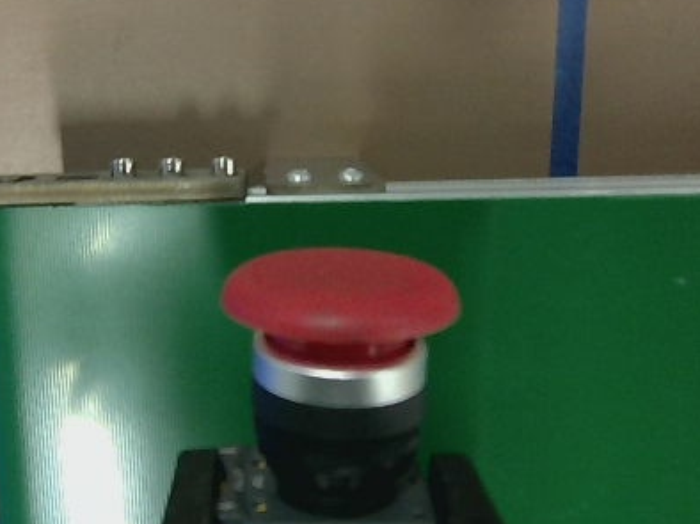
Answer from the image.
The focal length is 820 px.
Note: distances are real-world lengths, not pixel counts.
Q: Now find how far the point at <421, 29> is from the point at <526, 373>. A rough figure will do.
A: In the real scene, the point at <526, 373> and the point at <421, 29> are separated by 12 cm, point to point.
Q: Between the point at <549, 27> and the point at <437, 485>, how far is it? A rough figure will do.
A: The distance separating the point at <437, 485> and the point at <549, 27> is roughly 20 cm.
Q: In this picture, how far from the camera is the point at <526, 373>? A rough figure will do.
A: Along the camera's viewing axis, the point at <526, 373> is 25 cm out.
Q: Depth to the point at <549, 27>, please. A rough figure will do.
A: The camera is separated from the point at <549, 27> by 29 cm.
